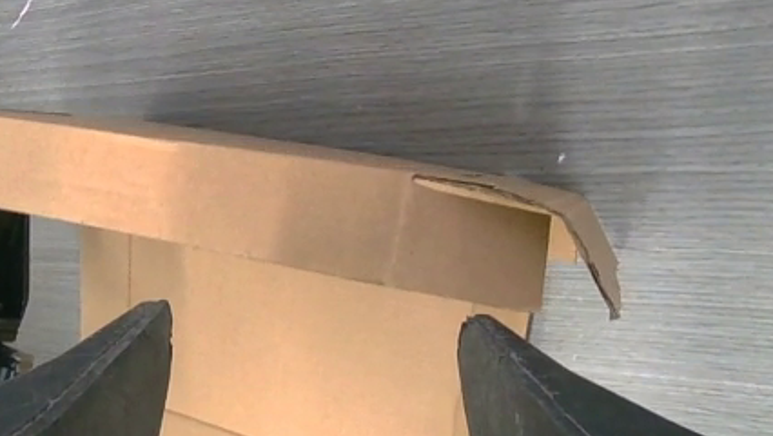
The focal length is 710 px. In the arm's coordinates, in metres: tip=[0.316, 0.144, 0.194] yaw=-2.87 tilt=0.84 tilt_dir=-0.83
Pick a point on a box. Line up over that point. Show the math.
Box: at (385, 235)
Where the gripper would land: (380, 290)
Gap right in the image ≈ 0.001 m
Gap up in the image ≈ 0.014 m
Image right, in the arm's axes = (cos(yaw), sin(yaw)) = (cos(-2.87), sin(-2.87)) = (-0.963, -0.268)
Image up, in the arm's axes = (-sin(yaw), cos(yaw)) = (0.268, -0.963)
Move = gap right · image right + gap up · image up = 0.001 · (-0.963, -0.268) + 0.014 · (0.268, -0.963) = (0.003, -0.014) m
Goal = tip + move = (0.316, 0.144) + (0.003, -0.014) = (0.319, 0.130) m
Length of the move = √(0.003² + (-0.014)²) = 0.014 m
Lined up to begin with (within 0.02 m)? 0.014 < 0.02, so yes
